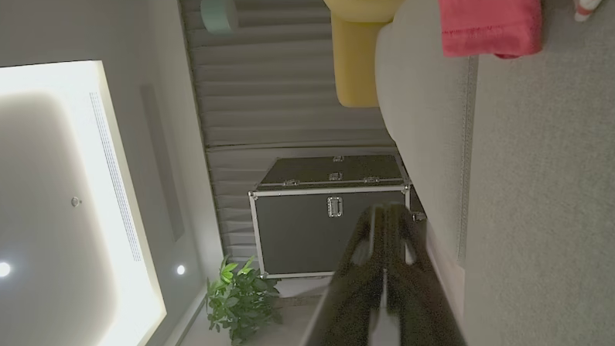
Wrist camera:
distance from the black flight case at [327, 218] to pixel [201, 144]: 6 ft
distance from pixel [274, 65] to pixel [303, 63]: 1 ft
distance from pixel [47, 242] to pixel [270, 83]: 7 ft
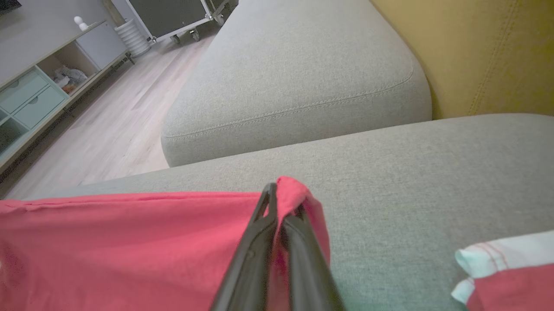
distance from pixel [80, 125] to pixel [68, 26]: 4 ft
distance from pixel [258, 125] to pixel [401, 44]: 1 ft
